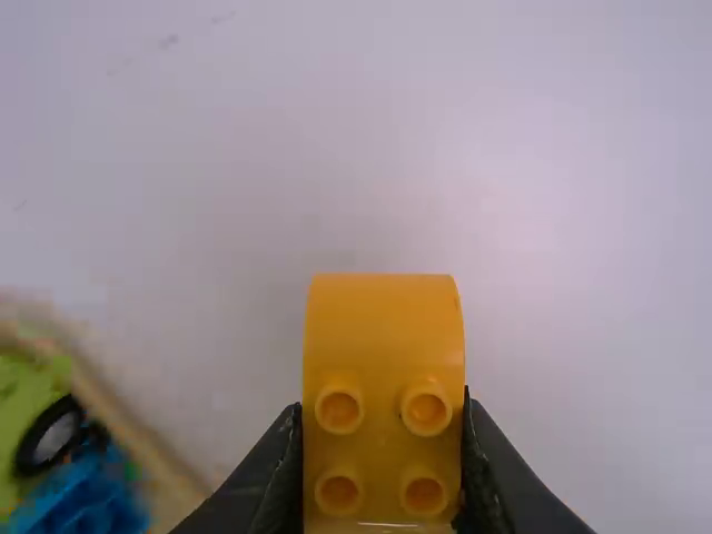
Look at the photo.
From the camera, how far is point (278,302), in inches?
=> Approximately 6.7 in.
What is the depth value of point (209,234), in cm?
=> About 17.0 cm from the camera.
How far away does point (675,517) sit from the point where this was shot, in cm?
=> Estimated at 16.2 cm.
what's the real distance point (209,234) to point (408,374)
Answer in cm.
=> Roughly 11.8 cm in a straight line.
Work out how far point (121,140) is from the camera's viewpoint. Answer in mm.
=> 171 mm.
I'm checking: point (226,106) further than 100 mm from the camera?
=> Yes.
